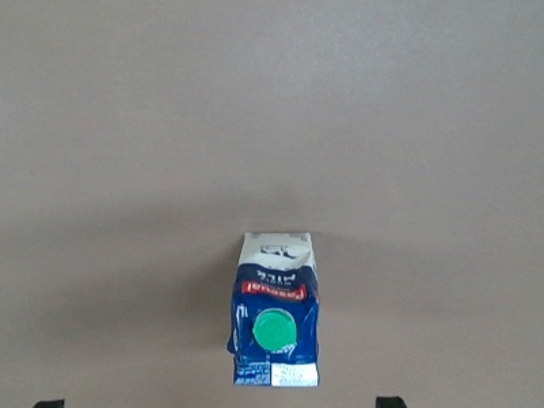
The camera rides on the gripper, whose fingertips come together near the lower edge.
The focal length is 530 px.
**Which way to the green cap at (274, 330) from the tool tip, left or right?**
Hmm, right.

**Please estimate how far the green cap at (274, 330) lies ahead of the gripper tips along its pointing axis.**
Looks like 245 millimetres.

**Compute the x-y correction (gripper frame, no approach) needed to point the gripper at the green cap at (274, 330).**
Move 28 millimetres to the right and 59 millimetres down.

